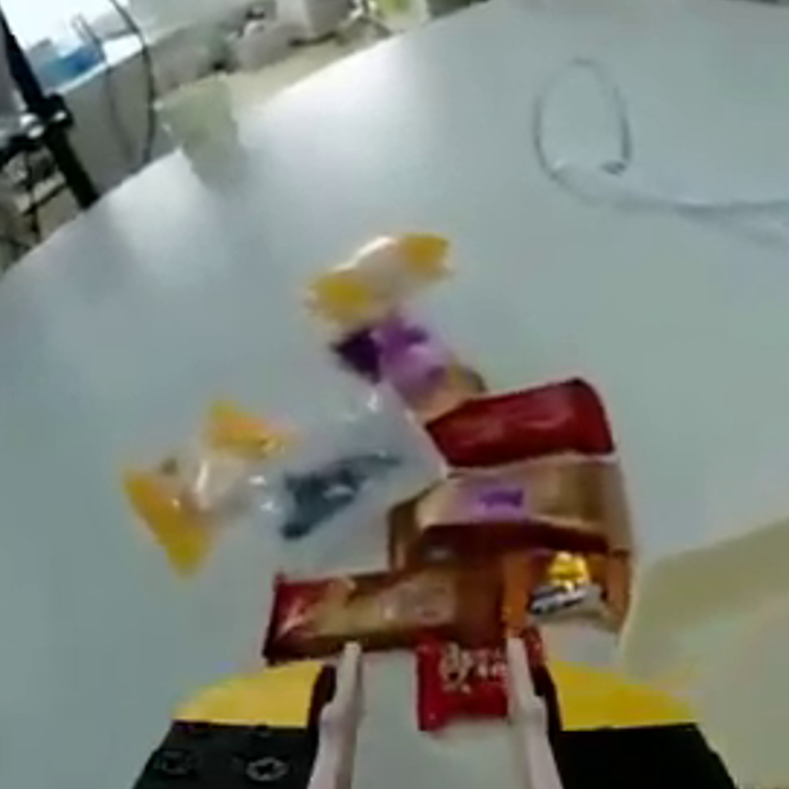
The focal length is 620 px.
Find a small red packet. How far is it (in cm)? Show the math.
Location: (558, 419)
Endpoints: (430, 433), (603, 416)
Size in pixels = √((603 − 430)² + (433 − 416)²) = 174 px
True size ≈ 7.0 cm
Distance = focal length × true size ÷ size in pixels = 620 × 7.0 ÷ 174 = 24.9 cm
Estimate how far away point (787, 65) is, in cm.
48.5
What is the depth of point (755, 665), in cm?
15.9
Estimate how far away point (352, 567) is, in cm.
22.1
